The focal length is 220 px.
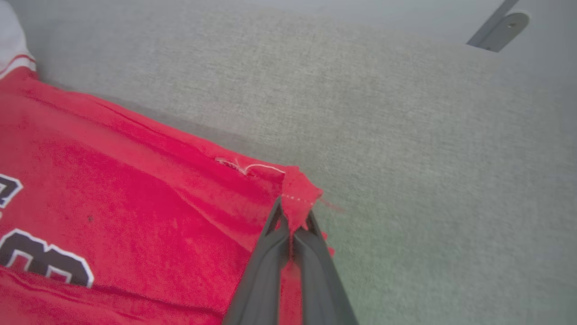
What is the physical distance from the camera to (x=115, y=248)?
0.145 meters

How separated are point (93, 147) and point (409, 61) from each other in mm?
274

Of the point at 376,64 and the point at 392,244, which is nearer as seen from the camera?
the point at 392,244

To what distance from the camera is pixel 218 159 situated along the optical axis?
16.0 cm

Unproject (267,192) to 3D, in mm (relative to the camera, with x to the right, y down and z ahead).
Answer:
(-14, 21, 154)

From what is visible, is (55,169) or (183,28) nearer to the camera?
(55,169)

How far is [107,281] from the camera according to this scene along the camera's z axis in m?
0.139

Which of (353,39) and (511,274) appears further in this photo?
(353,39)

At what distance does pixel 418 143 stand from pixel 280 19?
0.170 meters

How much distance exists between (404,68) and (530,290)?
196mm

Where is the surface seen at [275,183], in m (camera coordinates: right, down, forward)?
(-0.008, 0.015, 0.155)

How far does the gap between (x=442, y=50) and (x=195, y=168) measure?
24.5cm

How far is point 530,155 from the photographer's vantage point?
0.577ft

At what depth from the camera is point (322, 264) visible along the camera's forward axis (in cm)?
6.5

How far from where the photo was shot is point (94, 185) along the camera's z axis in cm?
15.8

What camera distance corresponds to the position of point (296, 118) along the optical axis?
0.177 meters

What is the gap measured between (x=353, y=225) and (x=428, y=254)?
0.184ft

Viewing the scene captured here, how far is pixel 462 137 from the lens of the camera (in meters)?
0.177

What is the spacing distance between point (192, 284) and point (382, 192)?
0.142 metres

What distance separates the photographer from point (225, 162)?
160 mm

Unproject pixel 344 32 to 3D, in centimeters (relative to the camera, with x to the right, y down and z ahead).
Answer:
(5.4, -12.3, 20.9)
